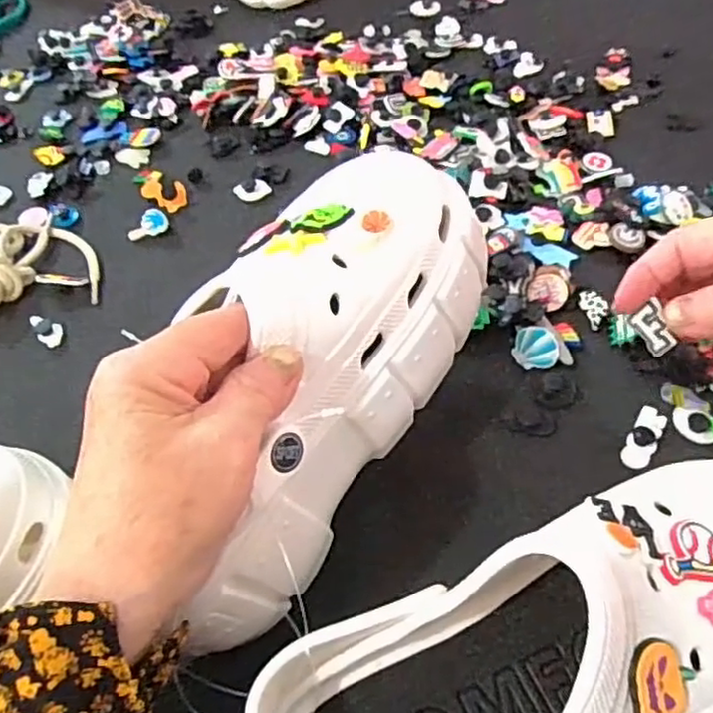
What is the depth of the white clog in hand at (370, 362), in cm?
29.4
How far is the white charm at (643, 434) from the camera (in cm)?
36.7
